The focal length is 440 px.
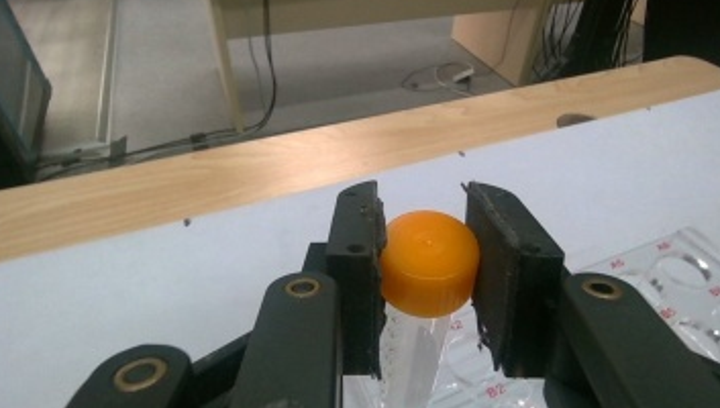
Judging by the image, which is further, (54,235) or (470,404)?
(54,235)

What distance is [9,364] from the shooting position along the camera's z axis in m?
0.209

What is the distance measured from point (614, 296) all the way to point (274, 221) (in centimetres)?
23.3

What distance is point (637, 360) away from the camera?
5.4 centimetres

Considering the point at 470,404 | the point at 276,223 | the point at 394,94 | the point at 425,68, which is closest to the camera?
the point at 470,404

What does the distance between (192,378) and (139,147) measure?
166.4cm

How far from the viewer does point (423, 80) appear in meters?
1.921

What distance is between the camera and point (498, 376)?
0.419 ft

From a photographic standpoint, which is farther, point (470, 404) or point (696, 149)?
point (696, 149)

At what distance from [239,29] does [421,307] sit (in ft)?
4.684

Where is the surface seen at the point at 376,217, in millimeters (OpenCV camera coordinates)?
(3, 3, 91)

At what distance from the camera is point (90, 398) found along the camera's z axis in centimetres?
5.4

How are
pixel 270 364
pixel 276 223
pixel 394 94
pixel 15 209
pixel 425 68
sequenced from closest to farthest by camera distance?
1. pixel 270 364
2. pixel 276 223
3. pixel 15 209
4. pixel 394 94
5. pixel 425 68

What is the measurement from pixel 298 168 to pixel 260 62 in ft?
5.520

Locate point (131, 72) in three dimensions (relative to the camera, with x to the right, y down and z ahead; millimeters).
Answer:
(-990, -571, 1966)

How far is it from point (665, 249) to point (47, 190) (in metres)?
0.384

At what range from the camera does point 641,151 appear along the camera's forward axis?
342mm

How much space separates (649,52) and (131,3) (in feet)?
8.720

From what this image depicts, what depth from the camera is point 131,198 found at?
32.4 cm

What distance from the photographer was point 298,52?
6.955 feet

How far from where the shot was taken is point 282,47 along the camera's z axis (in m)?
2.157

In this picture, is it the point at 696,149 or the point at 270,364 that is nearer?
the point at 270,364

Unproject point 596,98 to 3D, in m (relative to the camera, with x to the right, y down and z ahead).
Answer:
(0.242, -0.108, 0.445)
